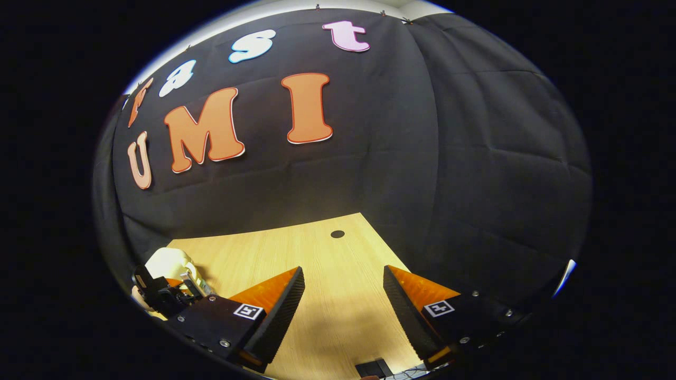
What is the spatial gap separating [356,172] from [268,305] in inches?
25.26

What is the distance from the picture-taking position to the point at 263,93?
0.442 m

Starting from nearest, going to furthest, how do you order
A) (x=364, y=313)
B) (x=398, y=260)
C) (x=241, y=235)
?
(x=364, y=313) < (x=398, y=260) < (x=241, y=235)

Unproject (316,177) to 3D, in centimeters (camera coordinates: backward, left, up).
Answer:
(-64.2, 8.4, 7.7)

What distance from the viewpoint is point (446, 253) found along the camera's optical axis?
61.3cm

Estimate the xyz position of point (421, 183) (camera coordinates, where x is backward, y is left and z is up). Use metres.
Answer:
(-0.641, -0.341, 0.053)

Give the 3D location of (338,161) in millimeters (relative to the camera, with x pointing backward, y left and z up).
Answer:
(-639, -1, 143)

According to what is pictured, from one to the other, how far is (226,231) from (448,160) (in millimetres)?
990

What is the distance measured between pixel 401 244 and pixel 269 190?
2.249 ft

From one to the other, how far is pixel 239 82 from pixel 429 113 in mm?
712

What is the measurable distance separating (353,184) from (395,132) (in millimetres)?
302

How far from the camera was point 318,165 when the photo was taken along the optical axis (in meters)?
0.624

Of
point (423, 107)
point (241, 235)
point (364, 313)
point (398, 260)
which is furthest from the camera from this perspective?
point (241, 235)

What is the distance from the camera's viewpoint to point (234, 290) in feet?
1.159

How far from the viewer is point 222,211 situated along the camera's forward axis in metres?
0.591

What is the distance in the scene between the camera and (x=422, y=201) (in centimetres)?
66.7

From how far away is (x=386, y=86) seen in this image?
53.5 cm

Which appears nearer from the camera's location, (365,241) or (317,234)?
(365,241)

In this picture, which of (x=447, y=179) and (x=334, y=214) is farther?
(x=334, y=214)

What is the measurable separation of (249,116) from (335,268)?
61.6 centimetres

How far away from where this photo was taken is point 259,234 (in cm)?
65.5

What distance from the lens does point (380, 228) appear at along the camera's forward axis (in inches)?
31.85

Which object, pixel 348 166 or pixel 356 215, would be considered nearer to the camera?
pixel 348 166
